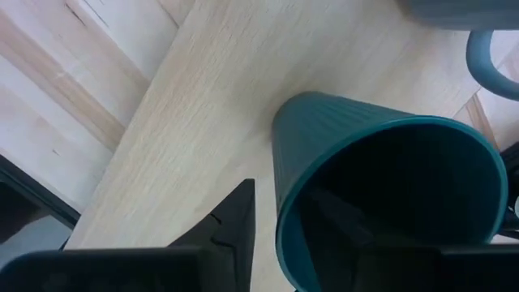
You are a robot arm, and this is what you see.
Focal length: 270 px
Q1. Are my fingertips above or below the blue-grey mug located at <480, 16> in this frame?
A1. below

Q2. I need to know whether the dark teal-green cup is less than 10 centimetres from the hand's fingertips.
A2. yes

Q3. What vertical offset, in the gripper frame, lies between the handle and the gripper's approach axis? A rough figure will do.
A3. up by 4 centimetres

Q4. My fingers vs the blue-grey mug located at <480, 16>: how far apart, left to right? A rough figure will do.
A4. right by 9 centimetres

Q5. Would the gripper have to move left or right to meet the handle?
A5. right

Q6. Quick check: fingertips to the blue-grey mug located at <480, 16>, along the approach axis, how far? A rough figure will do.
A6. roughly 4 centimetres

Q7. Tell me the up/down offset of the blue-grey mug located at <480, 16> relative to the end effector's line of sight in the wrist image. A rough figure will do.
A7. up by 7 centimetres

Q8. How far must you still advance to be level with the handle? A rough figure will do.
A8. roughly 6 centimetres

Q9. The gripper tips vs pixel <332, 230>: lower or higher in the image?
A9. higher

